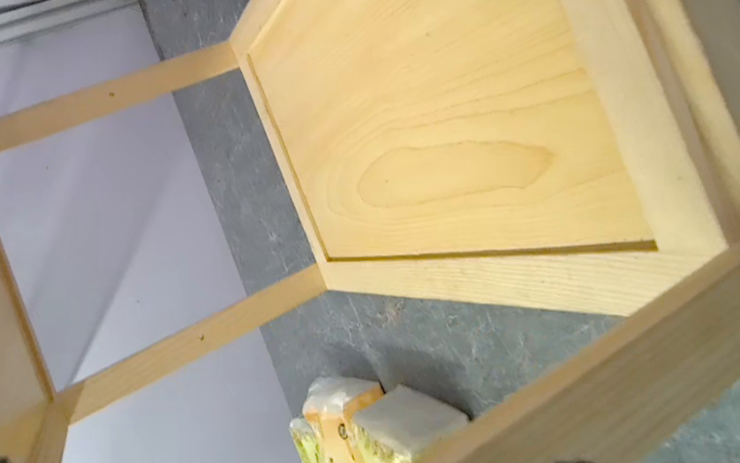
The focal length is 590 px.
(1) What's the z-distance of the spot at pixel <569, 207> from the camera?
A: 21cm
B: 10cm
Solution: A: 21cm
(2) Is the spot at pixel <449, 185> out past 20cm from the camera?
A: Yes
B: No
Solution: A: Yes
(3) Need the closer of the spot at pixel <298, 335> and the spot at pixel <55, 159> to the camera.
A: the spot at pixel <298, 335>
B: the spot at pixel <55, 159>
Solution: A: the spot at pixel <298, 335>
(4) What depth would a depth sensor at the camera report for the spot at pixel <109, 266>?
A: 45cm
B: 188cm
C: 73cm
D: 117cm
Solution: C: 73cm
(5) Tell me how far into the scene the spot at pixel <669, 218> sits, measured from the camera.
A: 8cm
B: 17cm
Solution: B: 17cm
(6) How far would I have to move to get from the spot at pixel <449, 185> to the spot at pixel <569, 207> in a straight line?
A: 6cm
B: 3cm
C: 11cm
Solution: A: 6cm
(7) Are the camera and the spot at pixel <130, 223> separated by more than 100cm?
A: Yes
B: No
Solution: B: No
